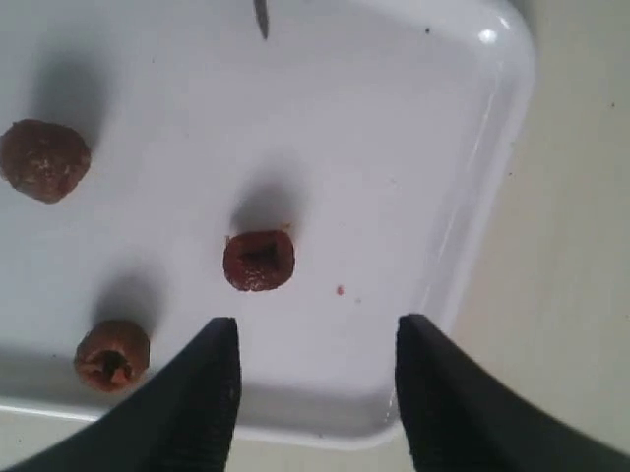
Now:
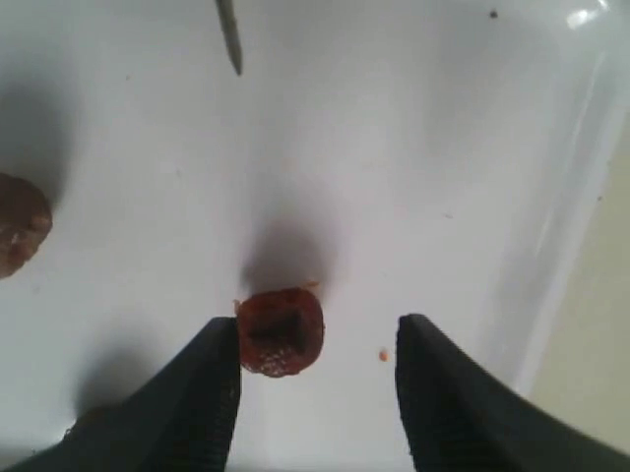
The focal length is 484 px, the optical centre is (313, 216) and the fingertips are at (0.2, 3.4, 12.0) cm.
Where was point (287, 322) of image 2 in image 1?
[267, 249]
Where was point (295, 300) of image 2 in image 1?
[273, 234]
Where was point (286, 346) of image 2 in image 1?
[266, 265]
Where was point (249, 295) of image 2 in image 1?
[237, 233]
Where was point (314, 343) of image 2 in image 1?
[287, 266]
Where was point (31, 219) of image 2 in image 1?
[80, 157]
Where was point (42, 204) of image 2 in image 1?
[87, 148]
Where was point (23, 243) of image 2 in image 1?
[71, 175]
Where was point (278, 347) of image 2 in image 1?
[259, 265]
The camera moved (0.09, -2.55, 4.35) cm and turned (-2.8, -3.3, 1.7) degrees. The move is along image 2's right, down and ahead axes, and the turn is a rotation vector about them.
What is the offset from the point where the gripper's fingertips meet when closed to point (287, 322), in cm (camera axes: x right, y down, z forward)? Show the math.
Match in image 1: (267, 249)
Lens distortion: small
With the camera's turn undone = (267, 249) rotated by (2.8, 3.3, -1.7) degrees = (296, 226)
Parallax in y = 226 − 322 = -96 px
Pixels from centre = 226 − 216 = 10 px
Depth = (focal length × move down − pixels from centre × move ahead) / parallax = (484 × (-2.55) − 10 × 4.35) / (-96) = (-1234.2 − 43.5) / (-96) = -1277.7 / (-96) = 13.3 cm
Right of the camera = (x − centre x) × depth / focal length = (287 − 313) × 13.3 / 484 = -0.7 cm
Down from the camera = (y − centre y) × depth / focal length = (322 − 216) × 13.3 / 484 = 2.9 cm
Offset = (right, down, depth) − fingertips = (-0.7, 2.9, 13.3) − (0.2, 3.4, 12.0) = (-0.9, -0.5, 1.3) cm
Between the fingers? maybe
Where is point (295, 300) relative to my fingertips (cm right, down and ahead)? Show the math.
Match in image 1: (273, 234)
Lens distortion: small
With the camera's turn undone = (273, 234) rotated by (2.8, 3.3, -1.7) degrees = (301, 211)
Parallax in y = 211 − 300 = -89 px
Pixels from centre = 211 − 216 = -5 px
Depth = (focal length × move down − pixels from centre × move ahead) / parallax = (484 × (-2.55) − (-5) × 4.35) / (-89) = (-1234.2 − (-21.75)) / (-89) = -1212.45 / (-89) = 13.6 cm
Right of the camera = (x − centre x) × depth / focal length = (295 − 313) × 13.6 / 484 = -0.5 cm
Down from the camera = (y − centre y) × depth / focal length = (300 − 216) × 13.6 / 484 = 2.4 cm
Offset = (right, down, depth) − fingertips = (-0.5, 2.4, 13.6) − (0.2, 3.4, 12.0) = (-0.7, -1.0, 1.6) cm
Between the fingers? no
